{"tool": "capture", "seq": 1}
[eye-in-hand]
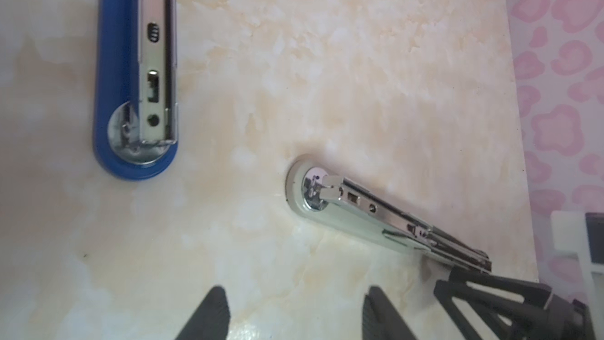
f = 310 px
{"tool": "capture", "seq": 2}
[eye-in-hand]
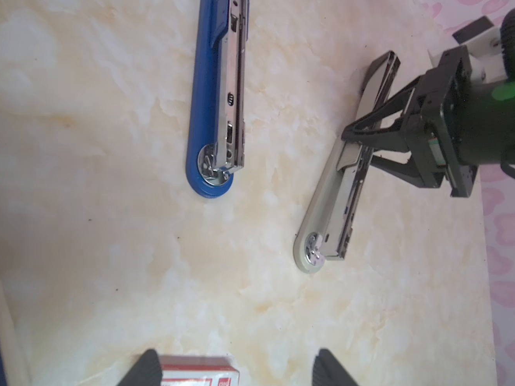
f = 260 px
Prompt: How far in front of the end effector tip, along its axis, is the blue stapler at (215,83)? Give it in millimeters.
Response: 153

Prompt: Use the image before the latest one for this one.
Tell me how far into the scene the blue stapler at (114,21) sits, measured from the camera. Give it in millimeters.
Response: 144

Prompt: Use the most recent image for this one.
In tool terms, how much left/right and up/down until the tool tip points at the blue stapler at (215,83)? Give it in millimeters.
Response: left 12, up 82

